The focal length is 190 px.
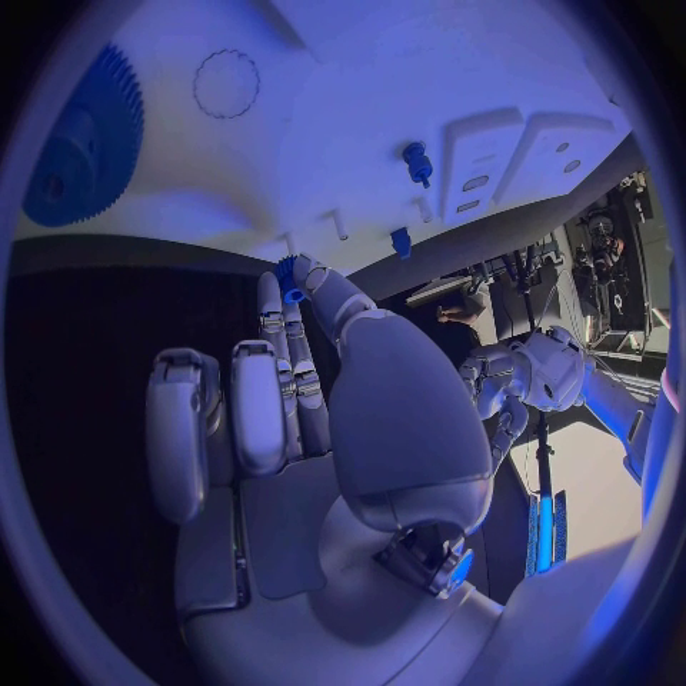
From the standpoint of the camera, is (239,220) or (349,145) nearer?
(349,145)

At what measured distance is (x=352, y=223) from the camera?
6.14 inches

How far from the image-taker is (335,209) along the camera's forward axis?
130 millimetres

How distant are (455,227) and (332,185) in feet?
0.66

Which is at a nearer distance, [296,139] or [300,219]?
[296,139]

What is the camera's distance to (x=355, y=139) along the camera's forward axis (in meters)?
0.08

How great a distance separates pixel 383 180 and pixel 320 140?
0.06 meters

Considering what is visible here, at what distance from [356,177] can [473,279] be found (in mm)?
1507

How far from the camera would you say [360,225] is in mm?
161

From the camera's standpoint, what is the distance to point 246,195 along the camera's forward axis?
8.8cm

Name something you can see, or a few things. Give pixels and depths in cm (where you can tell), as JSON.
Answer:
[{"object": "big blue gear", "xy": [83, 143]}, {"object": "blue peg", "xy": [416, 160], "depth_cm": 8.6}]

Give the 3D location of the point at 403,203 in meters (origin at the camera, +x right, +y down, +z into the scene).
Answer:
(0.057, -0.095, 0.144)

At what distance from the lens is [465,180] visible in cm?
10.8

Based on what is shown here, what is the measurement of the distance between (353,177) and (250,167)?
0.202 feet

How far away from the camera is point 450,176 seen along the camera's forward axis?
103 millimetres

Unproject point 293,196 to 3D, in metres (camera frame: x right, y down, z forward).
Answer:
(-0.027, -0.072, 0.104)

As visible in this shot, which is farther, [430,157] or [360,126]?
[430,157]

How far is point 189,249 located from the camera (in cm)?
10.9
